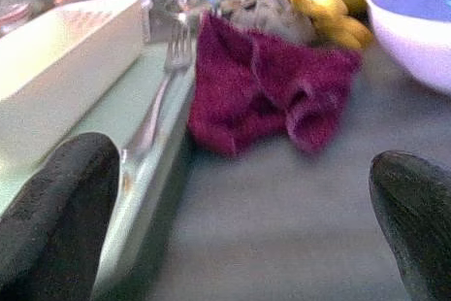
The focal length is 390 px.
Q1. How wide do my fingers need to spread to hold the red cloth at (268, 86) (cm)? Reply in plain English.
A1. The width across the red cloth at (268, 86) works out to 10.4 centimetres.

